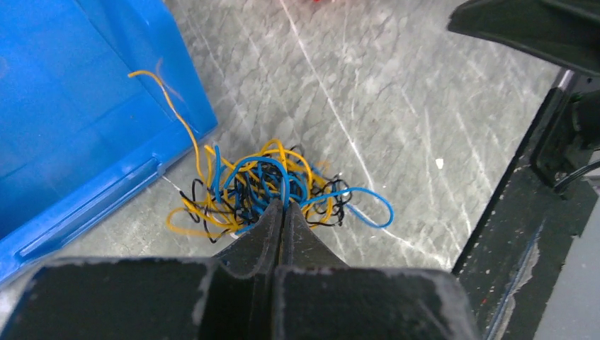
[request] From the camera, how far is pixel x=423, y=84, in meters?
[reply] 0.300 m
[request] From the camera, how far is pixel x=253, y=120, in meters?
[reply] 0.238 m
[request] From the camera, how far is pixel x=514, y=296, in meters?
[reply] 0.308 m
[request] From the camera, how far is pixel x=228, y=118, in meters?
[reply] 0.232 m
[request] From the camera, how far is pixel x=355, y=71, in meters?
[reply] 0.274 m
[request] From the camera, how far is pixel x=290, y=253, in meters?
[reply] 0.083 m
